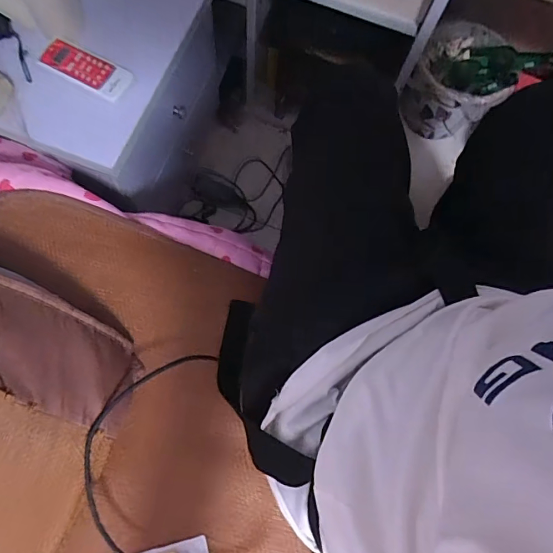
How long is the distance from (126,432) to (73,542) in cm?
13.6

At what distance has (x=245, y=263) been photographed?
602mm

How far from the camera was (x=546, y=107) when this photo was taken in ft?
3.312

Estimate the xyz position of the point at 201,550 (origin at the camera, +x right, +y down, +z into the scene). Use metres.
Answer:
(-0.085, 0.306, 0.497)

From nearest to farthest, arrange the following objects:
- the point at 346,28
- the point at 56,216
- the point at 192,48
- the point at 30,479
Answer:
1. the point at 30,479
2. the point at 56,216
3. the point at 346,28
4. the point at 192,48

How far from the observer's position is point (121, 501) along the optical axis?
0.502 meters

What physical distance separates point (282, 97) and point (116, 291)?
0.754m

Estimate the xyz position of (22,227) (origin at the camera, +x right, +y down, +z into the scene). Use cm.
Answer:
(-32.2, -6.3, 54.6)

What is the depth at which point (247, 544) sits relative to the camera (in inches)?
19.86

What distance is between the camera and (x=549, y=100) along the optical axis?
3.319 ft

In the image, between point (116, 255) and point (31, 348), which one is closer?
point (31, 348)

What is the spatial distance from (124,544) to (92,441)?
0.427 ft

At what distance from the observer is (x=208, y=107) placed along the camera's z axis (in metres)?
1.048

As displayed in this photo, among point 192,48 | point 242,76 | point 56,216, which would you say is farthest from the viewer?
point 242,76

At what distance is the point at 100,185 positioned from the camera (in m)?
0.729

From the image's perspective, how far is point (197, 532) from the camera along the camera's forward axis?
50.4 centimetres

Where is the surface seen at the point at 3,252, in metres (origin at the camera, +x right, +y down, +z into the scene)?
(-0.337, -0.030, 0.531)

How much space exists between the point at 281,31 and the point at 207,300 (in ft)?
2.077

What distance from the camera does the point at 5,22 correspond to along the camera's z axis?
591 millimetres

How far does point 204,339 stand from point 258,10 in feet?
2.211

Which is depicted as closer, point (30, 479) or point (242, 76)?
point (30, 479)

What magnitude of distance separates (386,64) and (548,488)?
33.52 inches

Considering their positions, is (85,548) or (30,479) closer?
(30,479)
